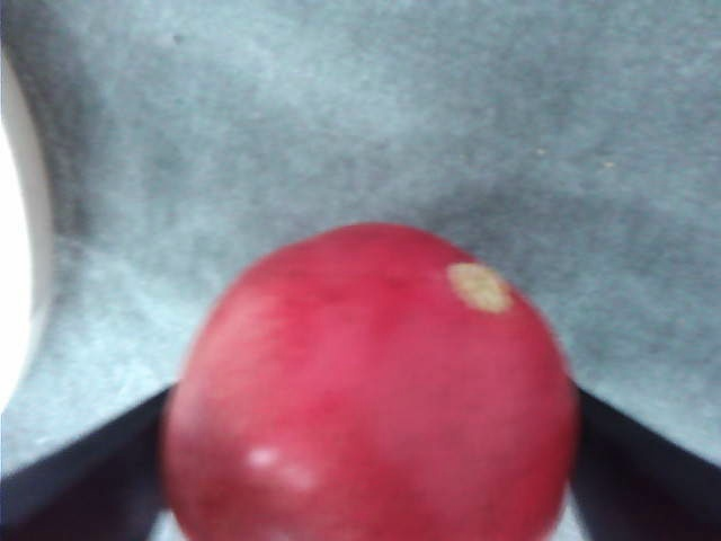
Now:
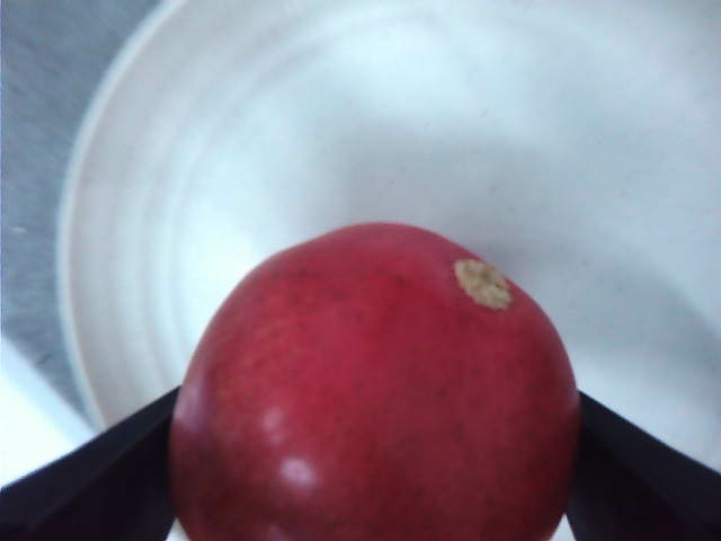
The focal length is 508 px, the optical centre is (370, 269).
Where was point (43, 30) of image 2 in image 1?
out of view
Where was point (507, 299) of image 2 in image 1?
moved
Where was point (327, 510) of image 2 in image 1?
moved
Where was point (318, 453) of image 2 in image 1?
moved
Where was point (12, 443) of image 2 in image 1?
out of view
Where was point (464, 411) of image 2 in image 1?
moved
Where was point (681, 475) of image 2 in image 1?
on the gripper
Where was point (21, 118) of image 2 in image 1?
out of view
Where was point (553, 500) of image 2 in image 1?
on the gripper
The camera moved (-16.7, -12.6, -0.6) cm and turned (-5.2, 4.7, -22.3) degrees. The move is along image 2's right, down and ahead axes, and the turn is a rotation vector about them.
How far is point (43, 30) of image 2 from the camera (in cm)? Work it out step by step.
Same point in image 1: out of view, so can't triangulate
Estimated depth ≈ 14.5 cm
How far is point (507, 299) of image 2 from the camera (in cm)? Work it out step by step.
Same point in image 1: it moved, so can't triangulate
Estimated depth ≈ 8.9 cm
